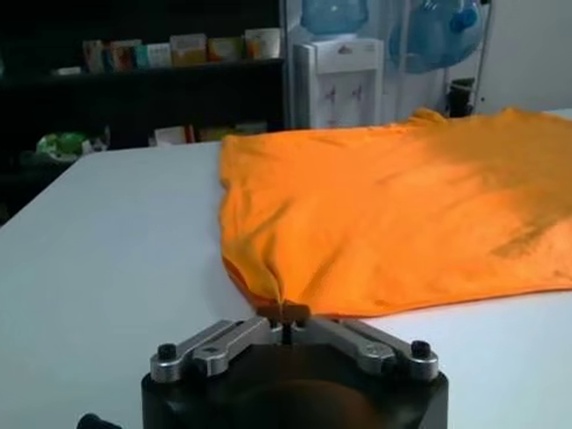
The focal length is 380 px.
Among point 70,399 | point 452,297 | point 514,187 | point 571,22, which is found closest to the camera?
point 70,399

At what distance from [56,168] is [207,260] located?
157.7 centimetres

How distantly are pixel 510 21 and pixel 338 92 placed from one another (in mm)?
1034

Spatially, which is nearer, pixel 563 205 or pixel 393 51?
pixel 563 205

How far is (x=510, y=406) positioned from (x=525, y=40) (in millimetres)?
2253

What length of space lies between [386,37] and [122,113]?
3.965ft

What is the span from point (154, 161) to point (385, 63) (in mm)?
1333

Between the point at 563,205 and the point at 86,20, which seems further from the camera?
the point at 86,20

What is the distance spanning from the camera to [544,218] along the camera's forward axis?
34.1cm

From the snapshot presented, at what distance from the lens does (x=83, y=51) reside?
1615 millimetres

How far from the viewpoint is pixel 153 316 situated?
9.86 inches

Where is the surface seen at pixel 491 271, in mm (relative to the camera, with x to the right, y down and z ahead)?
(147, 41, 282)

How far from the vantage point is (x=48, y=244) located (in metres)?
0.345

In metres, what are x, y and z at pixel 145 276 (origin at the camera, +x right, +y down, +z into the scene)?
(-0.110, 0.049, 0.292)

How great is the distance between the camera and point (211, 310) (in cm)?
25.3

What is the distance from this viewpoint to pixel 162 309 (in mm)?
256

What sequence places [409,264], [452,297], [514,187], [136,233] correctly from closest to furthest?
[452,297]
[409,264]
[136,233]
[514,187]

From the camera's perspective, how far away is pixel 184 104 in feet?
5.802

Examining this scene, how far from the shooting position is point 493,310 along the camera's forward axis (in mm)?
244

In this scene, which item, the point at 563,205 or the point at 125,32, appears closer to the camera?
the point at 563,205

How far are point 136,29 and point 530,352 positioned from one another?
1.832 m

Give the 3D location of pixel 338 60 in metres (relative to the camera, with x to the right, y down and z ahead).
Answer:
(0.194, -0.577, 1.450)

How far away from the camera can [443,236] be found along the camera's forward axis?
0.323 m
